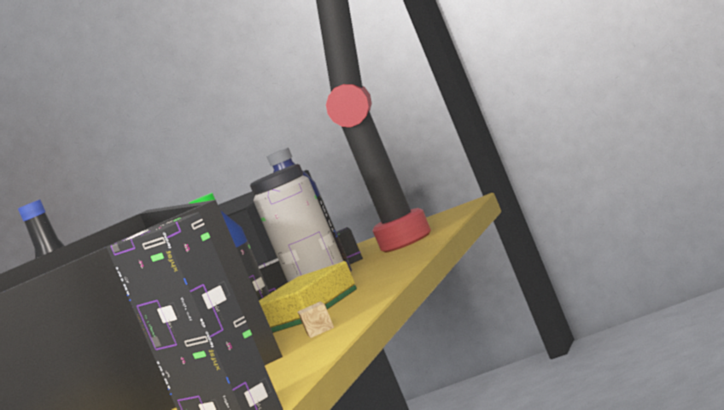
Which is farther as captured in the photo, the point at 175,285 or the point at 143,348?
the point at 143,348

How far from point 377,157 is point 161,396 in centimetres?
57.4

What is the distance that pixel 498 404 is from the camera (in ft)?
14.192

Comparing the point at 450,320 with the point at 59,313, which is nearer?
the point at 59,313

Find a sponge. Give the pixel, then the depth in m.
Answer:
[306,294], 1.802 m

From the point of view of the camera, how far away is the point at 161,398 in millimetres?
1602

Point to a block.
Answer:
(315,319)

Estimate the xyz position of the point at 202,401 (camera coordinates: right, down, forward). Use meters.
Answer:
(-0.133, 0.164, 1.382)

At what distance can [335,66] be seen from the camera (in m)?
2.063

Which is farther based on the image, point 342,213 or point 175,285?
point 342,213

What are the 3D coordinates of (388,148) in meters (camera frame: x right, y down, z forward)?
(0.076, -0.161, 4.683)

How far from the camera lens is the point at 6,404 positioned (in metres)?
1.559

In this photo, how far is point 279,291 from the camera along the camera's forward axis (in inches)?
72.91

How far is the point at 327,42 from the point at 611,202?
2.639 m

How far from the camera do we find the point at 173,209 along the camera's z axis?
177.9 cm

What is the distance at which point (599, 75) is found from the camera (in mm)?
4535

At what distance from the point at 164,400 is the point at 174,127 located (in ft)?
10.617

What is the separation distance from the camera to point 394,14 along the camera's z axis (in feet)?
15.136

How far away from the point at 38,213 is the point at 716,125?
9.224 ft
